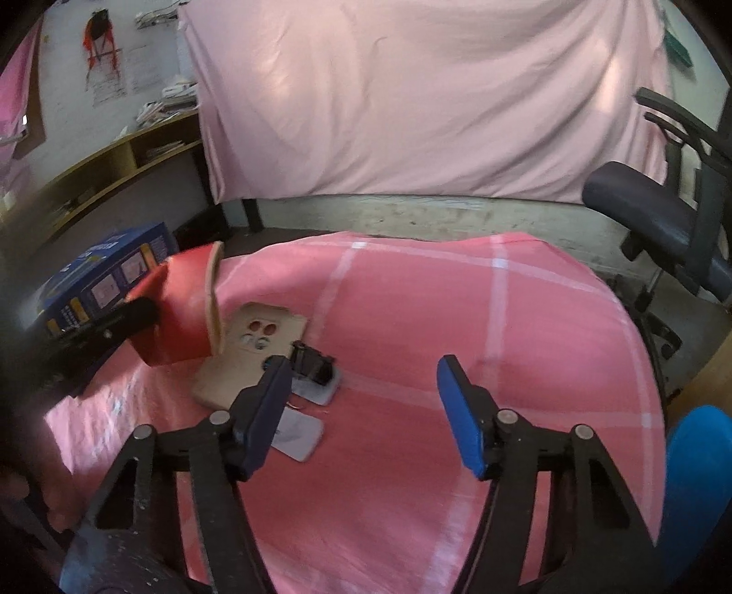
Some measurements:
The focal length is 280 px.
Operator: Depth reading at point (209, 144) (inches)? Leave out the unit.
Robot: 36.4
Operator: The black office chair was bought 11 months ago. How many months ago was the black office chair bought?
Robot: 11 months
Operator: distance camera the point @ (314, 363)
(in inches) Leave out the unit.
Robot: 5.4
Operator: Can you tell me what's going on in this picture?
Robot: A gripper with open jaws faces a table covered in a pink cloth with a few small objects on its left side, in a room with a hanging pink sheet and an office chair.
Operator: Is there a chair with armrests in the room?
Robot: Yes, on the right
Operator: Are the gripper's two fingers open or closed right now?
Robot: Open
